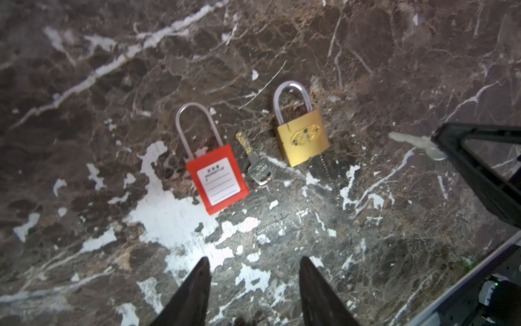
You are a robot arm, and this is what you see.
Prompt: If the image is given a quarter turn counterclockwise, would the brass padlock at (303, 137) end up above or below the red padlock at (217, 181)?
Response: above

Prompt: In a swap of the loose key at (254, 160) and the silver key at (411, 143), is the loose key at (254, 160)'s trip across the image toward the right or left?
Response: right

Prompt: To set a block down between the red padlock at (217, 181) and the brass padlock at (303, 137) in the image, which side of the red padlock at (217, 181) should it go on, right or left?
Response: right

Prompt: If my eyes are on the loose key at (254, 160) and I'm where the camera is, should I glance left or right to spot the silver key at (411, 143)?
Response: right

